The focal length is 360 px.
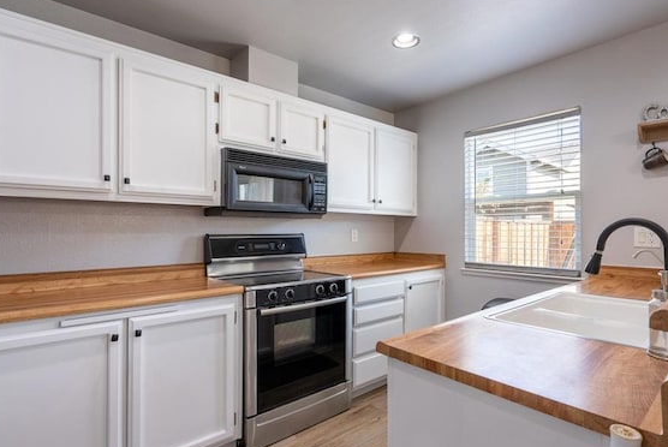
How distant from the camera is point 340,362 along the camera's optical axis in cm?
240

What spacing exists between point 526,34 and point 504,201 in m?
1.20

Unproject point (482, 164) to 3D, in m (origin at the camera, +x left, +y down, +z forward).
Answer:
(-1.26, -0.50, 3.00)

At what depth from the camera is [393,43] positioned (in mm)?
2358

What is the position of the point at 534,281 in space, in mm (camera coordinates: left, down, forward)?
(-1510, 440, 2630)

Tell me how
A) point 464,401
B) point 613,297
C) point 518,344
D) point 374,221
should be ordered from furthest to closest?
point 374,221
point 613,297
point 518,344
point 464,401

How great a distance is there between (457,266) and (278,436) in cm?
196

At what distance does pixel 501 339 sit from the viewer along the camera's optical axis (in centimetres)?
100

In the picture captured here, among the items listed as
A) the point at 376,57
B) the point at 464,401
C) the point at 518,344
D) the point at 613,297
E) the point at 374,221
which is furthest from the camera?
the point at 374,221

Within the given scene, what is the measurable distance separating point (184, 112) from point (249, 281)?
1.05 metres

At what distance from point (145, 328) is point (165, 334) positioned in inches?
3.8

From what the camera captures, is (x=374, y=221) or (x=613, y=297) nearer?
(x=613, y=297)

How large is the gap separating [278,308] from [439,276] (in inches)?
65.6

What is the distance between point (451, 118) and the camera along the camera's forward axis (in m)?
3.20

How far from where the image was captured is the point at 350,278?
245 centimetres

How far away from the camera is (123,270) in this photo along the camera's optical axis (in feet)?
7.03

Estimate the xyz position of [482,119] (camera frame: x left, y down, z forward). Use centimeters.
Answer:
(-124, -86, 296)

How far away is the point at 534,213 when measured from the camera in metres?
2.67

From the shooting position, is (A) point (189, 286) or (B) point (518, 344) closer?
(B) point (518, 344)

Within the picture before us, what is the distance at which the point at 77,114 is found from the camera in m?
1.81

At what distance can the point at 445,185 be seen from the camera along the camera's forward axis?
10.6ft

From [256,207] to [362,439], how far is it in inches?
60.7

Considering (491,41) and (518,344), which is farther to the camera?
(491,41)
